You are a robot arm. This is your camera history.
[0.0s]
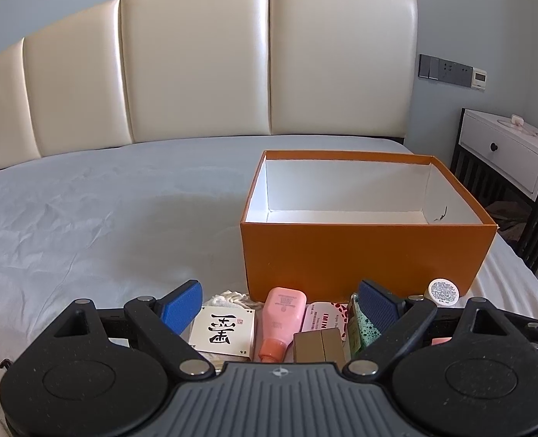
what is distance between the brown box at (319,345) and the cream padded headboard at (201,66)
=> About 79.2 centimeters
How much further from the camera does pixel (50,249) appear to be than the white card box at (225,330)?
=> About 14.3 centimeters
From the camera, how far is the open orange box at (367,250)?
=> About 28.2 centimeters
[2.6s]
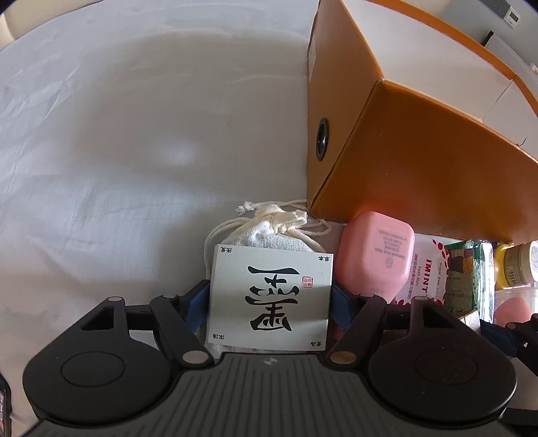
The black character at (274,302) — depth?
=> About 13.1 centimeters
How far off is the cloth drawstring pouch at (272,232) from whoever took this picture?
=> About 14.4 centimeters
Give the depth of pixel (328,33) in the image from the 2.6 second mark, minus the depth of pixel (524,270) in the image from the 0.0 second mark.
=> -19.0 centimeters
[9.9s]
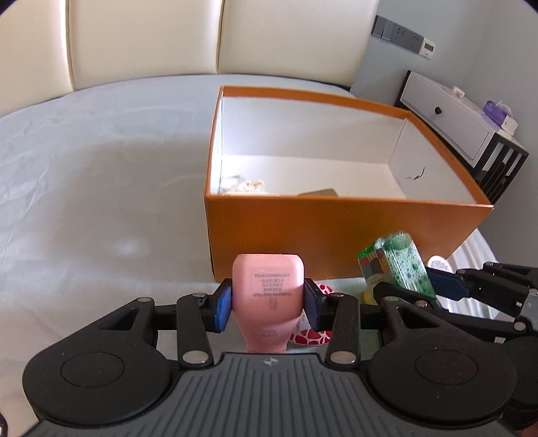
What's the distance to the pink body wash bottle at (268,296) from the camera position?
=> About 13.0 centimeters
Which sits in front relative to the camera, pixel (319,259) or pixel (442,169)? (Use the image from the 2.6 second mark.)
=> Pixel (442,169)
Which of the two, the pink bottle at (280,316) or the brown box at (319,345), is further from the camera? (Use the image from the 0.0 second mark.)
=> The pink bottle
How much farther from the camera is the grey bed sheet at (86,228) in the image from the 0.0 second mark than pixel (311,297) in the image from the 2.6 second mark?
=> 35.5 centimeters
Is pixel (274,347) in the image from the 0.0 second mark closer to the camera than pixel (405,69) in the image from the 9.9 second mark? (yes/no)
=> Yes
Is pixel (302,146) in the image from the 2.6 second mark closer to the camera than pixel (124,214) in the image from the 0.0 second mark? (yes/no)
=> Yes
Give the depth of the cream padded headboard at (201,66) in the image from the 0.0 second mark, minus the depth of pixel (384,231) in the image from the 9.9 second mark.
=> 54.8 centimeters
